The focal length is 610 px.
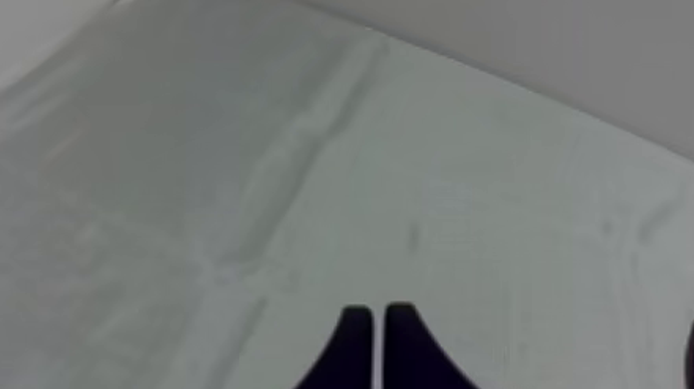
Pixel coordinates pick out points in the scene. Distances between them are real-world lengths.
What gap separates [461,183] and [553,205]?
0.08m

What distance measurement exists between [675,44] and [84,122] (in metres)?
0.54

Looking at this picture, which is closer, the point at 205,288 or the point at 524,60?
the point at 205,288

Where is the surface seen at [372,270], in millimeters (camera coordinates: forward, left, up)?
(374, -15, -47)

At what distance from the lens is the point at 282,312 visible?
0.34 metres

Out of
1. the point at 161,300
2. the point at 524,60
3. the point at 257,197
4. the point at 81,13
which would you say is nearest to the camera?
the point at 161,300

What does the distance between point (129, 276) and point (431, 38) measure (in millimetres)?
403

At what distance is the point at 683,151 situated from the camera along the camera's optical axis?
57.8cm

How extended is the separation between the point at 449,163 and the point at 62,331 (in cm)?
31.1

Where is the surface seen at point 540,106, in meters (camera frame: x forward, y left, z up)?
(0.578, -0.191, 0.087)

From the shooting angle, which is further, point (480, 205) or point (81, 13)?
point (81, 13)

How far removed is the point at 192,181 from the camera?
40.3 centimetres

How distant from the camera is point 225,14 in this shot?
584 mm

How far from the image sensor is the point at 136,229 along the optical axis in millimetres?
363

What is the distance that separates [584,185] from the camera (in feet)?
1.63

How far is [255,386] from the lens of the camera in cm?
29.7

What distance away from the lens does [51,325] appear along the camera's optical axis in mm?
299

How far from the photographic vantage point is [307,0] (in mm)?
629

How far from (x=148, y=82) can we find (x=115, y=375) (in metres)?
0.27

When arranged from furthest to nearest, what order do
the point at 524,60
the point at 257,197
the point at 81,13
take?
the point at 524,60 > the point at 81,13 > the point at 257,197

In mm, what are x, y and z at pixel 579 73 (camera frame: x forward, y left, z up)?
(578, -236, 123)

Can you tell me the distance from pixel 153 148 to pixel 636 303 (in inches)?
14.32

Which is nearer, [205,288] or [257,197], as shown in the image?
[205,288]
